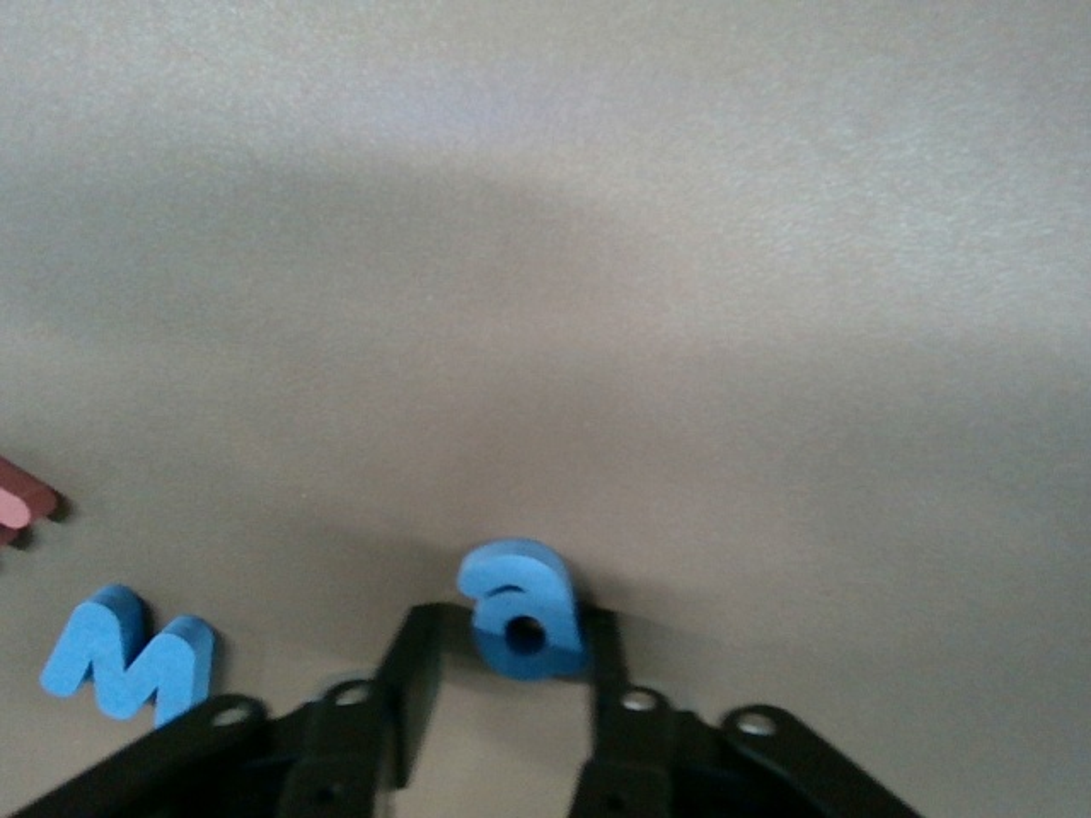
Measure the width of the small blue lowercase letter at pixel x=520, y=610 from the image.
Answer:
About 1.0 inches
